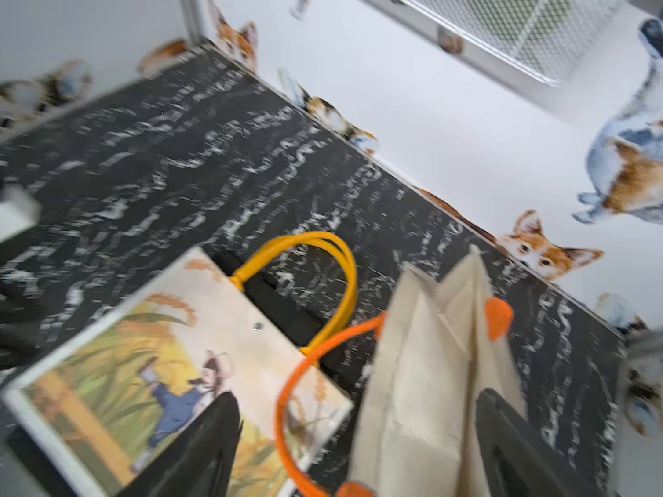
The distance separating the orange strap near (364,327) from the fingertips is 317 mm.
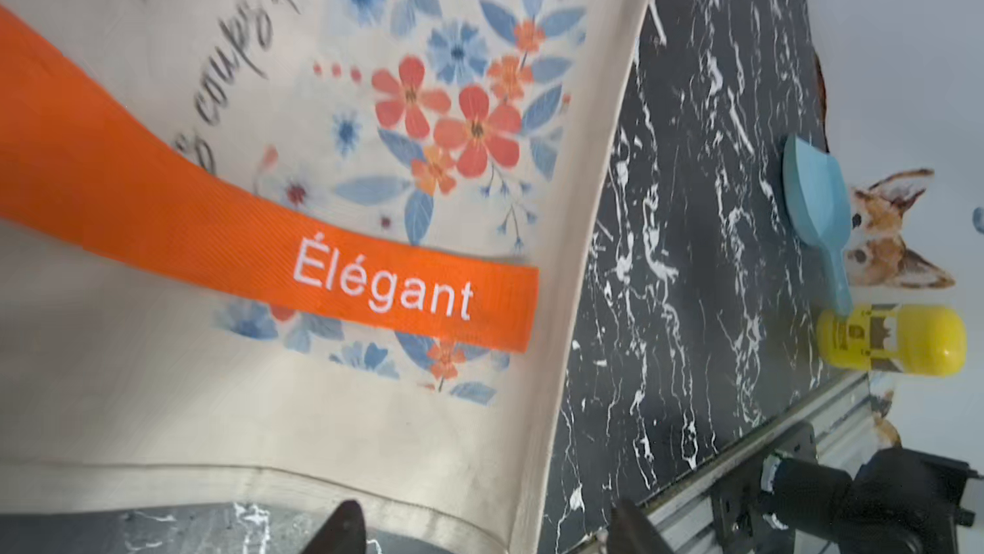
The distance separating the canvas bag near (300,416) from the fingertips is 137 mm.
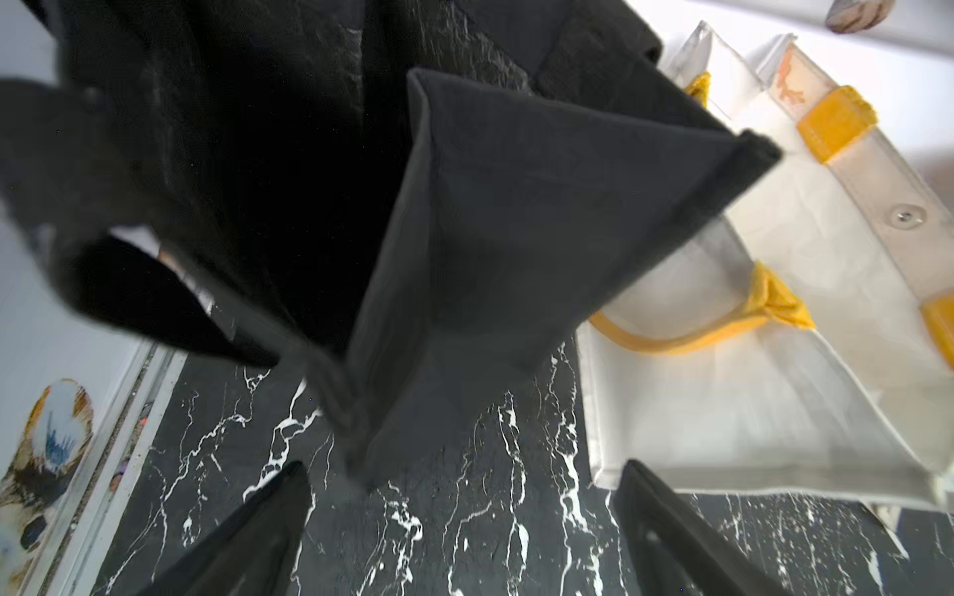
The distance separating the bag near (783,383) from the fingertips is 183 mm.
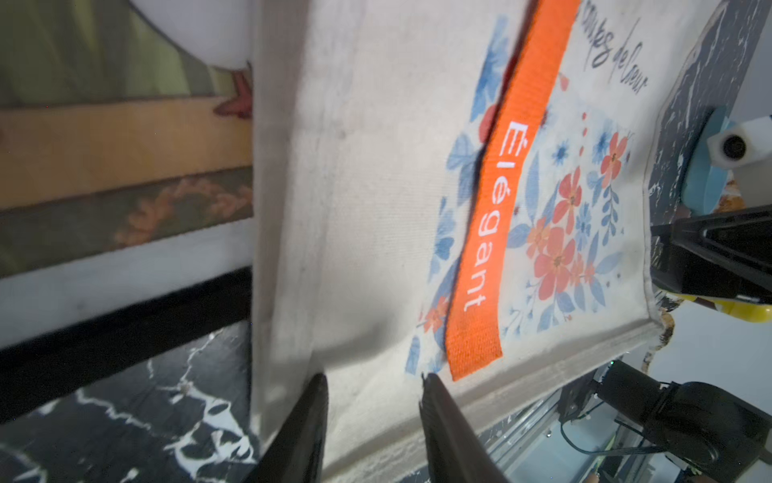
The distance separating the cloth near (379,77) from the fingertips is 93 mm.
